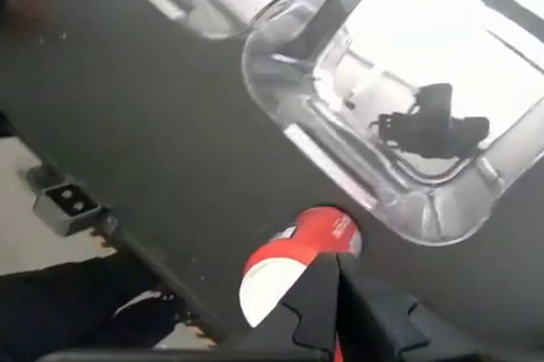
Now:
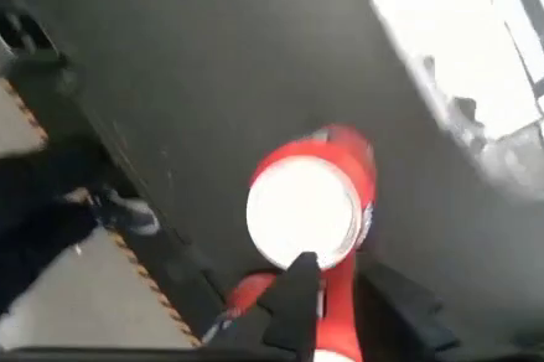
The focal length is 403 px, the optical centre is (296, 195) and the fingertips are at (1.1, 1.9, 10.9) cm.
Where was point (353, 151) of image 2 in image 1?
[316, 236]
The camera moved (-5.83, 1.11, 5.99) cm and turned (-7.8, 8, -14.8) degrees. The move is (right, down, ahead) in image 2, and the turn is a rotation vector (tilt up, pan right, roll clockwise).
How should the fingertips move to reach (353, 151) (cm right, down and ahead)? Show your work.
In image 1: (316, 236)
Lens distortion: small
Corrected for the turn = (316, 236) rotated by (7.8, -8, 14.8) degrees = (256, 178)
Parallax in x = 256 - 353 = -97 px
Pixels from centre = 256 - 296 = -40 px
Depth = (focal length * move right - pixels from centre * move ahead) / parallax = (403 * (-5.83) - (-40) * 5.99) / (-97) = (-2349.49 - (-239.6)) / (-97) = -2109.89 / (-97) = 21.8 cm
Right of the camera = (x - centre x) * depth / focal length = (353 - 296) * 21.8 / 403 = 3.1 cm
Down from the camera = (y - centre y) * depth / focal length = (151 - 195) * 21.8 / 403 = -2.4 cm
From the fingertips = (right, down, depth) - fingertips = (3.1, -2.4, 21.8) - (1.1, 1.9, 10.9) = (2.0, -4.3, 10.9) cm
Between the fingers? no
